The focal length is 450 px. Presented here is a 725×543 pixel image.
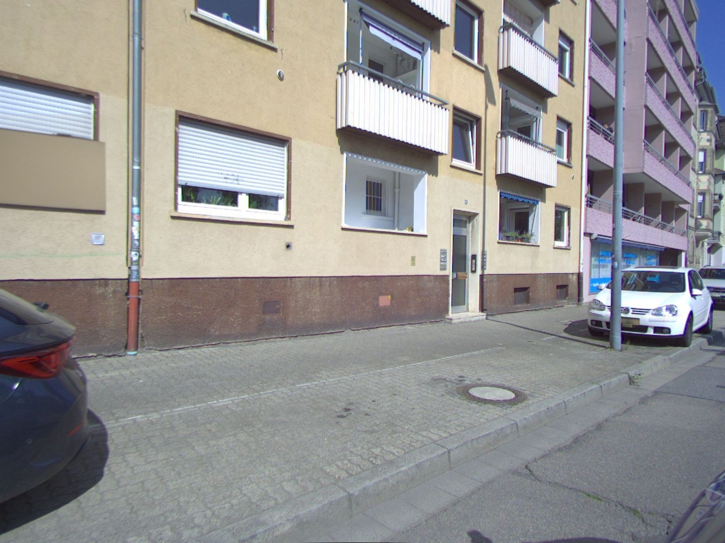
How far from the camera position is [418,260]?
10.0 metres

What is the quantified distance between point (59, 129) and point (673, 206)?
1346 inches

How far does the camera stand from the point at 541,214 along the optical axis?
14.1m

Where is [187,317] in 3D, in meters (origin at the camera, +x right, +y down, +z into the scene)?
(-2.51, 0.64, 6.44)

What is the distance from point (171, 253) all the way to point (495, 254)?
8.66 meters

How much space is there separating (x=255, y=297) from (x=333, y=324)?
1.70m

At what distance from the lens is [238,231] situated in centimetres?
696

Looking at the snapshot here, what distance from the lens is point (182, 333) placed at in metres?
6.39

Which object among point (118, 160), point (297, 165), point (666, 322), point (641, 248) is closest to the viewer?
point (118, 160)

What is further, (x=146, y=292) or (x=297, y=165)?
(x=297, y=165)

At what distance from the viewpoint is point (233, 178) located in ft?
22.9

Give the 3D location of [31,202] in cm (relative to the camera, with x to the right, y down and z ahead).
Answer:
(-383, -78, 516)

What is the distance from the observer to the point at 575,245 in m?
16.0

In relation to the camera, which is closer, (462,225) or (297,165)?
(297,165)

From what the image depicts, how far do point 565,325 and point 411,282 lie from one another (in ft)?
12.7

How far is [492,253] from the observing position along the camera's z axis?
12.2m

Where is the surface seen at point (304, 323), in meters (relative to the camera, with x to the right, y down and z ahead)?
(-1.02, 0.88, 7.88)

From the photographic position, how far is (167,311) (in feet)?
20.5

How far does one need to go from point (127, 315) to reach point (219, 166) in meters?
2.47

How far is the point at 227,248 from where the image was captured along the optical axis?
6.84m

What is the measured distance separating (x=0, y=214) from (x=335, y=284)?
16.4 ft

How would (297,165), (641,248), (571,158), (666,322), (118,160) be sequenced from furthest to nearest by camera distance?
1. (641,248)
2. (571,158)
3. (666,322)
4. (297,165)
5. (118,160)

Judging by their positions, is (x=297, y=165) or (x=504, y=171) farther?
(x=504, y=171)
